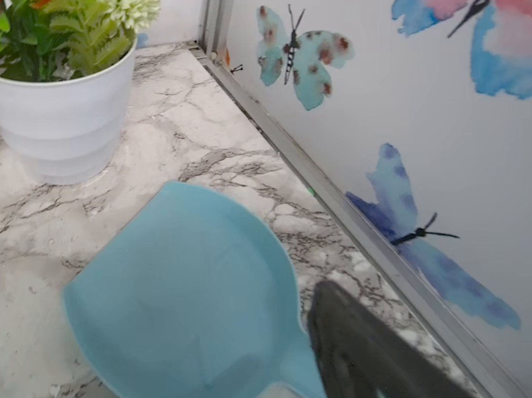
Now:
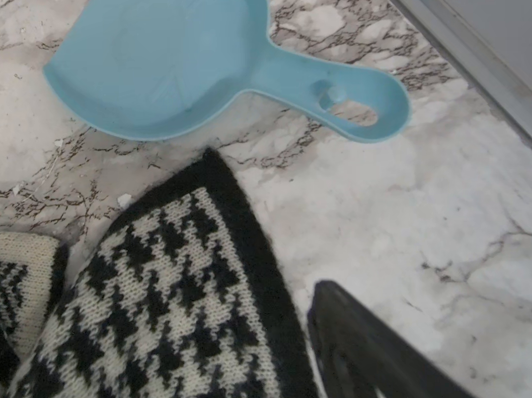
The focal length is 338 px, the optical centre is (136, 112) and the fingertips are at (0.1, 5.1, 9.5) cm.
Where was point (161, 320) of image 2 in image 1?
out of view
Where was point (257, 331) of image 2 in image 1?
out of view
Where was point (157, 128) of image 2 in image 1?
out of view
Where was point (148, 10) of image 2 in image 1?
[176, 255]
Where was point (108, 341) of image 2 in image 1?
out of view
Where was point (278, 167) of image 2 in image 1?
out of view
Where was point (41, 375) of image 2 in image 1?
out of view
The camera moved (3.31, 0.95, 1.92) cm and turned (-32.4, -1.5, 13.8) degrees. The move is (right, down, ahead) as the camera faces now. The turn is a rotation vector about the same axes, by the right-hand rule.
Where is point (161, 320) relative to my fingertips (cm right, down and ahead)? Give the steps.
Match in image 1: out of view, so can't triangulate
Depth ≈ 17.8 cm
Right of the camera ≈ 1.3 cm
Down from the camera ≈ 10.3 cm
From the fingertips = (right, down, depth) − fingertips = (1.3, 10.3, 17.8) − (0.1, 5.1, 9.5) = (1.2, 5.2, 8.3) cm
Between the fingers? no
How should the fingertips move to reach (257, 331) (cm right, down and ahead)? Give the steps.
Match in image 1: out of view, so can't triangulate
Depth ≈ 17.9 cm
Right of the camera ≈ 6.4 cm
Down from the camera ≈ 10.9 cm
From the fingertips = (right, down, depth) − fingertips = (6.4, 10.9, 17.9) − (0.1, 5.1, 9.5) = (6.3, 5.8, 8.4) cm
Between the fingers? no
